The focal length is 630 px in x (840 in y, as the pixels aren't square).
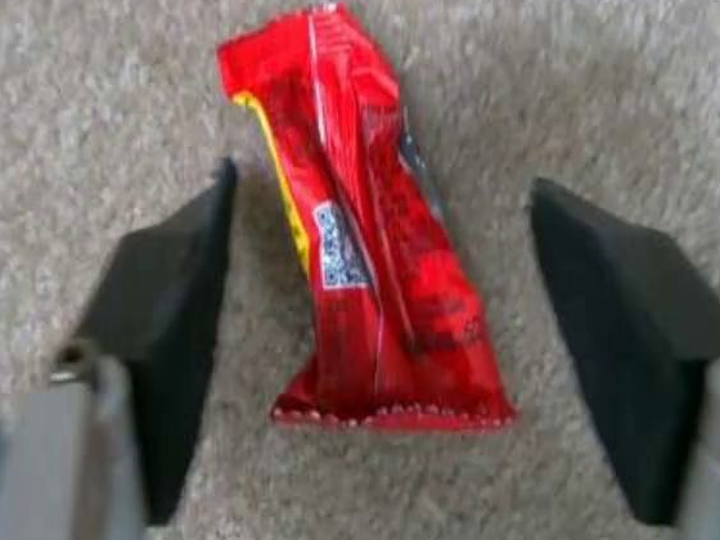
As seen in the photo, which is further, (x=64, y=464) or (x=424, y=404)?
(x=424, y=404)

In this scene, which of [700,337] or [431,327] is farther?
[431,327]

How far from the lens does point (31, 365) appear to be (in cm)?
13.4

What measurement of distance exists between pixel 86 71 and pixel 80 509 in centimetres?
9.2

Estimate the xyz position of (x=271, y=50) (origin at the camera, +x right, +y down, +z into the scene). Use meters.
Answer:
(-0.019, -0.035, 0.131)

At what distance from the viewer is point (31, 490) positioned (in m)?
0.065

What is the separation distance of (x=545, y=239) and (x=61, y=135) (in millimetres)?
103

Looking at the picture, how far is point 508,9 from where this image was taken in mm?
145

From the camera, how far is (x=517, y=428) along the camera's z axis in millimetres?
146

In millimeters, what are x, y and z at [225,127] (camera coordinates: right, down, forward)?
(-30, -24, 138)

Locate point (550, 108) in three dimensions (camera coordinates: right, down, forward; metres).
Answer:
(0.044, -0.028, 0.146)

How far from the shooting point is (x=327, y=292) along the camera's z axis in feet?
0.393

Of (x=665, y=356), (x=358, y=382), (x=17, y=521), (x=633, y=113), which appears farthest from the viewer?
(x=633, y=113)

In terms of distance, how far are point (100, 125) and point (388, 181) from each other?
64mm

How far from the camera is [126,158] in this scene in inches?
5.34

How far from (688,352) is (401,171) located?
6.4 cm

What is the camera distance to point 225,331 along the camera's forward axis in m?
0.139

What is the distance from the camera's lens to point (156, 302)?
0.089 metres

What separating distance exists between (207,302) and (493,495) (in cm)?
7.8

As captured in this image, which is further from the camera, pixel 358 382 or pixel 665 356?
pixel 358 382

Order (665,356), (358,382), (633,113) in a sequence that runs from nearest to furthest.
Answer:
(665,356), (358,382), (633,113)

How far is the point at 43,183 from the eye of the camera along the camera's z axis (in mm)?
134

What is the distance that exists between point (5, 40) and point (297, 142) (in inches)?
2.65
